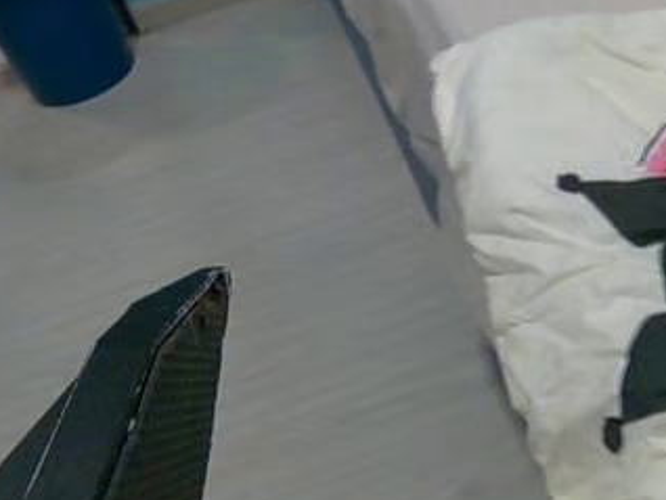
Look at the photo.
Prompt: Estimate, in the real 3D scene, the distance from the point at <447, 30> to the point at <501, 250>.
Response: 30 centimetres

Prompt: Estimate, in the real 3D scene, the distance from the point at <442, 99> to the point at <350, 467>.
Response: 53 centimetres

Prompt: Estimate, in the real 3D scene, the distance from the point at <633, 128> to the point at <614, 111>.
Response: 2 centimetres

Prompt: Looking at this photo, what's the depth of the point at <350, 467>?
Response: 100 centimetres

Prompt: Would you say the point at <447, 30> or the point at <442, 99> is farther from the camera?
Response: the point at <447, 30>

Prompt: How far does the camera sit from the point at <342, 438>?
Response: 103 centimetres

